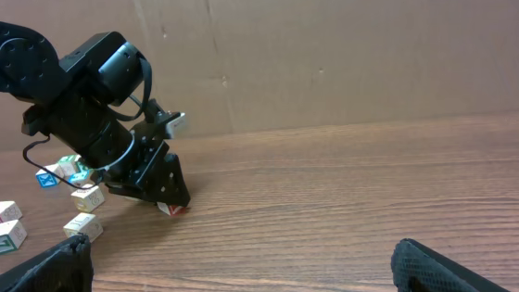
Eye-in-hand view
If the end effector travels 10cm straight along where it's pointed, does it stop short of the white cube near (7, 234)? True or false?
True.
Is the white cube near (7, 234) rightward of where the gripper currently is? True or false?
False.
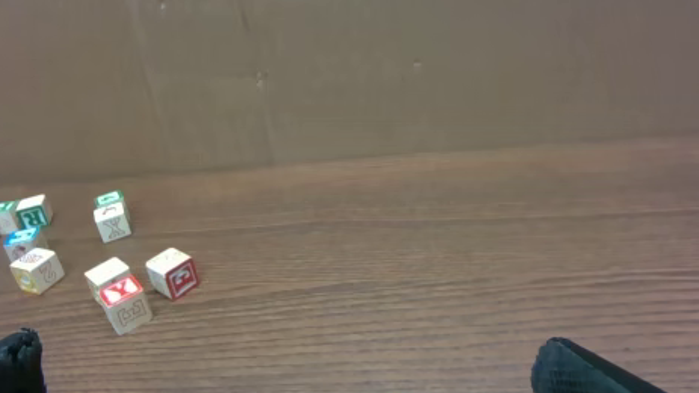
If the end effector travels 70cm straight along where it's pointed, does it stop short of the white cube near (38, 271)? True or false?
False.
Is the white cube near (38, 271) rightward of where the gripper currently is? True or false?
False.
